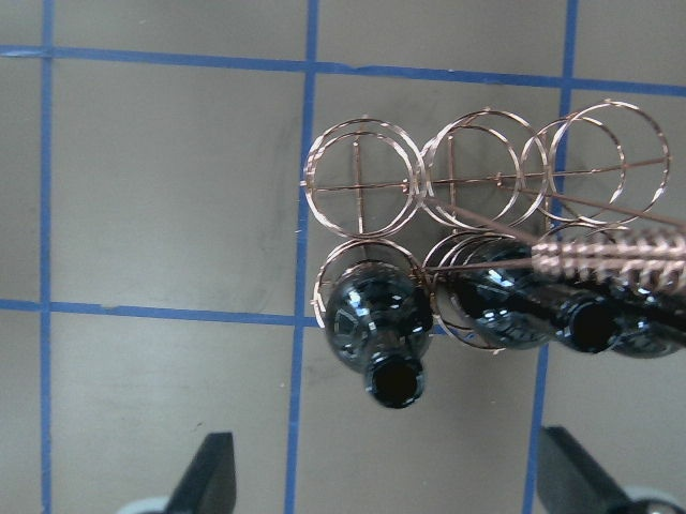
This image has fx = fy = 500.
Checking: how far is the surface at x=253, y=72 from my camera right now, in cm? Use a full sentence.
The surface at x=253, y=72 lies at roughly 45.5 centimetres from the camera.

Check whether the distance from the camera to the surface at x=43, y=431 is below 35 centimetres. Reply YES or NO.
NO

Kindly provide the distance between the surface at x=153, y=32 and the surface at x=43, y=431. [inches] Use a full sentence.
As the crow flies, the surface at x=153, y=32 to the surface at x=43, y=431 is 15.7 inches.

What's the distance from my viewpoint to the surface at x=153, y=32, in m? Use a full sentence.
In this image, the depth of the surface at x=153, y=32 is roughly 0.451 metres.

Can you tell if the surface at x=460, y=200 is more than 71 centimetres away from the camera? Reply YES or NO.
NO

